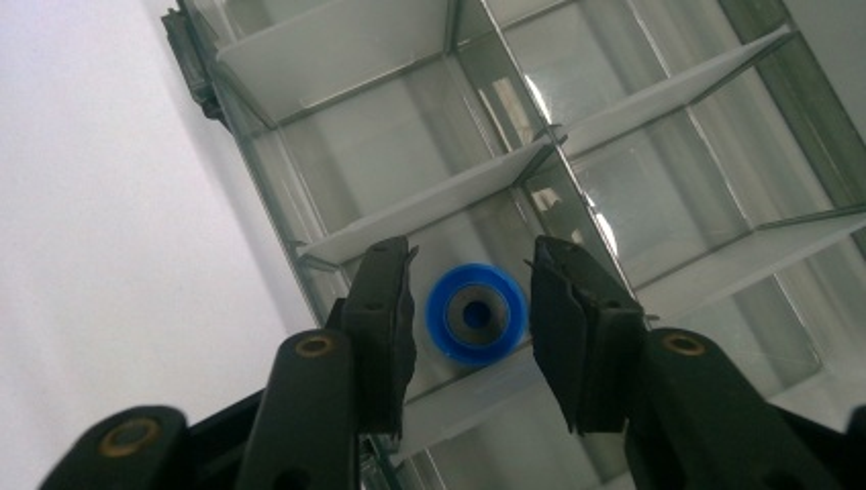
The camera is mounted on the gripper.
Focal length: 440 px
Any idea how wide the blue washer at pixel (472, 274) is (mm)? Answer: My estimate is 26 mm.
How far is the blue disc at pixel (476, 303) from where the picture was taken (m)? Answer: That's 0.119 m.
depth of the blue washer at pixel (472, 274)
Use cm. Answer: Its depth is about 11.7 cm.
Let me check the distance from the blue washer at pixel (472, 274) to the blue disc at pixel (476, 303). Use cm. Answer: Roughly 0.8 cm.
